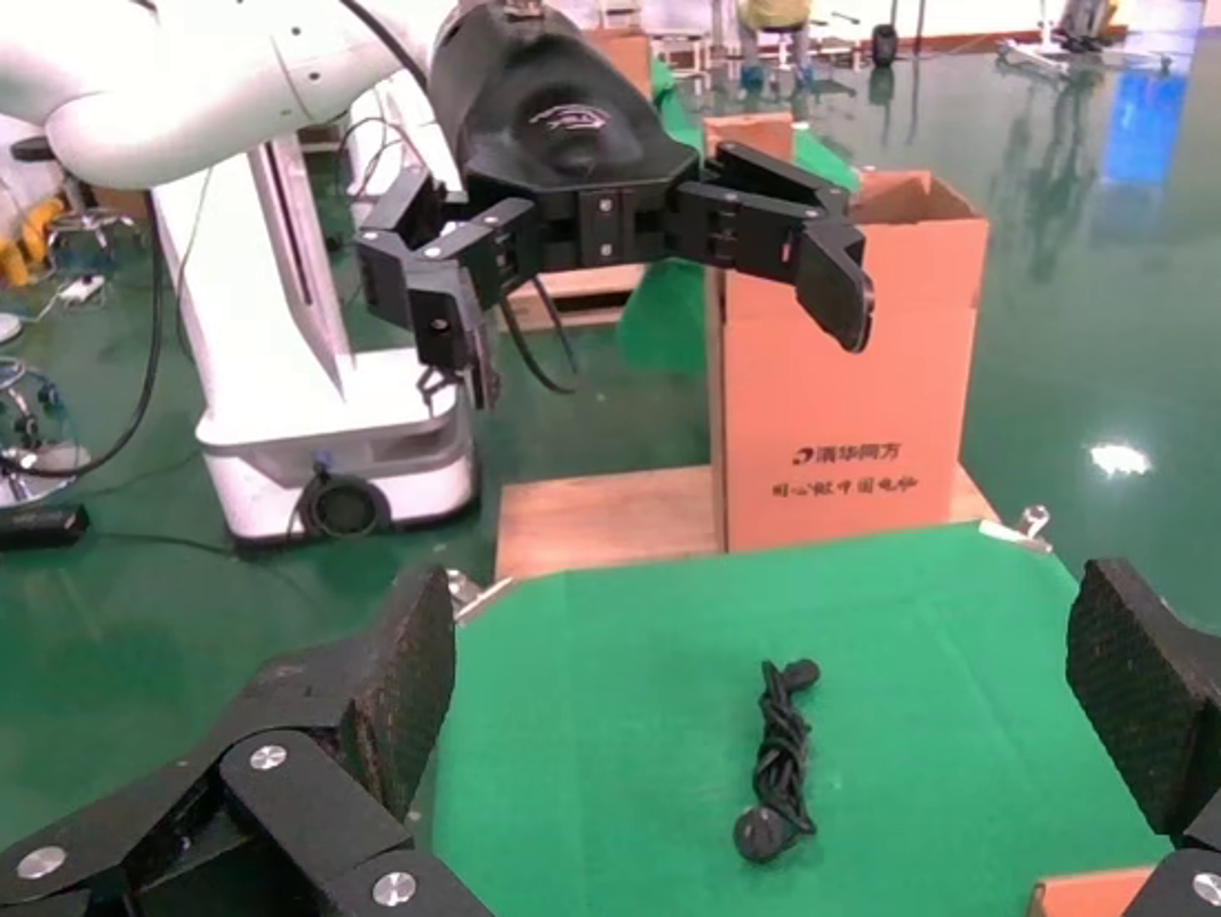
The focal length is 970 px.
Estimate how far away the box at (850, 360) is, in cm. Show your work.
Physical span: about 41.3 cm
Opposite edges: (711, 366), (971, 355)
Span in pixels = sqrt((971 - 711)^2 + (366 - 355)^2) = 260 px
Depth = focal length * physical span / span in pixels = 970 * 41.3 / 260 = 154.1 cm
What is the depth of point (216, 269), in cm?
183.6
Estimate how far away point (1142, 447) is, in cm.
234.1
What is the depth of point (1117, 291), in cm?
314.0
